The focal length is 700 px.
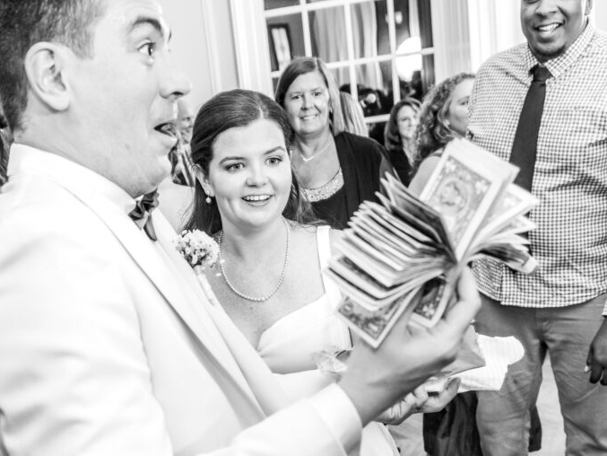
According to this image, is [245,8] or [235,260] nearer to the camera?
[235,260]

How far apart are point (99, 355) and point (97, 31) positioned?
18.6 inches

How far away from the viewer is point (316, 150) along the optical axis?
3.77 metres

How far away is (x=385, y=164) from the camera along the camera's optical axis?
3717mm

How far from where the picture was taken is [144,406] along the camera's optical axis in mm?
843

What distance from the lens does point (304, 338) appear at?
223 centimetres

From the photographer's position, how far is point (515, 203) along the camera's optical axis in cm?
112

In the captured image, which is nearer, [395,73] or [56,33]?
[56,33]

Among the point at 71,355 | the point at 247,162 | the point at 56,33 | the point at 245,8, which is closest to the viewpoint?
the point at 71,355

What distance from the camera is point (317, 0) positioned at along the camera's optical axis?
237 inches

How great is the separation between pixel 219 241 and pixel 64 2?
60.7 inches

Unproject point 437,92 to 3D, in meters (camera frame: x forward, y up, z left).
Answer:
(4.01, 0.75, -0.74)

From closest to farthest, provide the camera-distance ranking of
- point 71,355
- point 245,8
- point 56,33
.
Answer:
point 71,355, point 56,33, point 245,8

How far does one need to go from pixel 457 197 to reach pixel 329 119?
9.38 feet

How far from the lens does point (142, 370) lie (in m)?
0.87

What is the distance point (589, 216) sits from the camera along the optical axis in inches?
107

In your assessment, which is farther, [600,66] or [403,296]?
[600,66]

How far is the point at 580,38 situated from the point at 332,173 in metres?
1.35

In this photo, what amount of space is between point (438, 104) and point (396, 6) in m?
2.40

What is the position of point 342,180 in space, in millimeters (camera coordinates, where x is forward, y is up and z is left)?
(3612, 239, -199)

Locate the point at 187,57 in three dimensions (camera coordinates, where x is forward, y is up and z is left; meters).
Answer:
(5.55, 1.35, 0.92)

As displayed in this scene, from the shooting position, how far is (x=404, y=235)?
102 centimetres

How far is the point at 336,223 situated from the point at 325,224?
0.76 m
